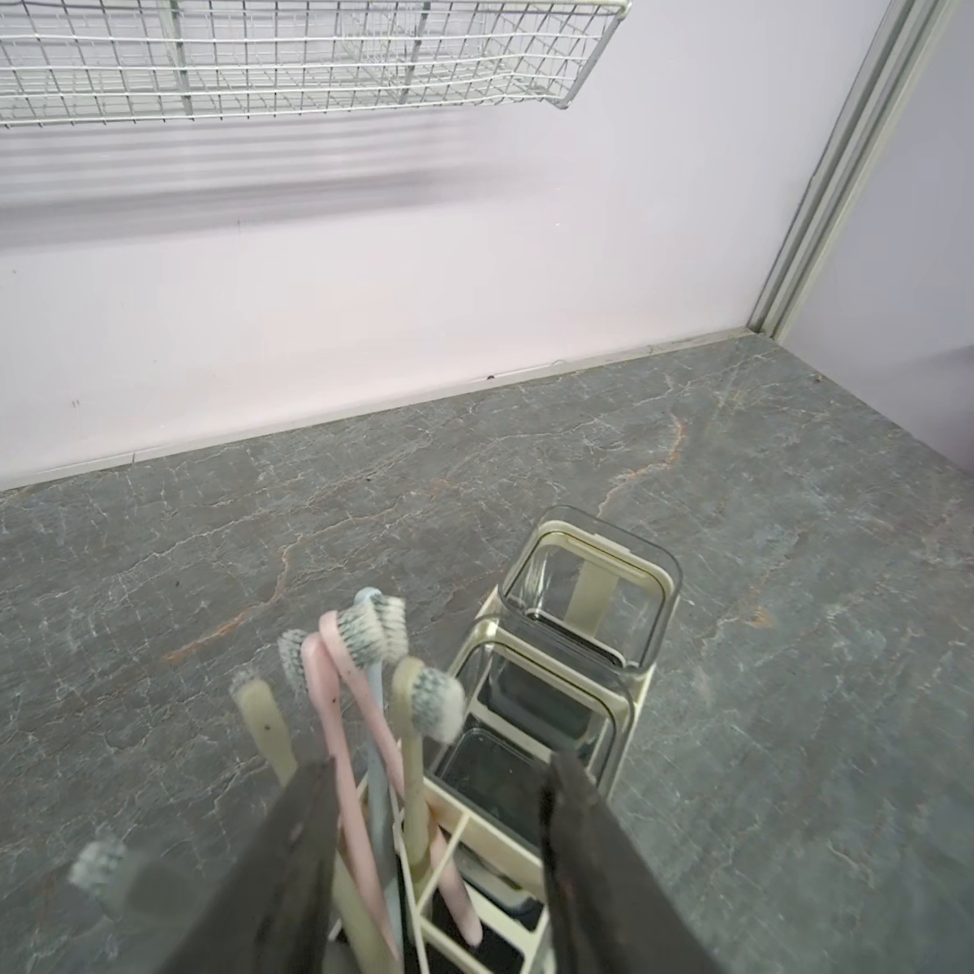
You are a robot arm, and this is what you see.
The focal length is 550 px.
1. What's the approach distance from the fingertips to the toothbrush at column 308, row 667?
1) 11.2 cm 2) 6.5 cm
2
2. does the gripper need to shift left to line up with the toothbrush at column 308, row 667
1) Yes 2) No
1
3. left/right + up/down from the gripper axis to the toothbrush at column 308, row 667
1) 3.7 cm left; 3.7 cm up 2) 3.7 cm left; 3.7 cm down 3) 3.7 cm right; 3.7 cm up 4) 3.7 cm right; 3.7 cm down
2
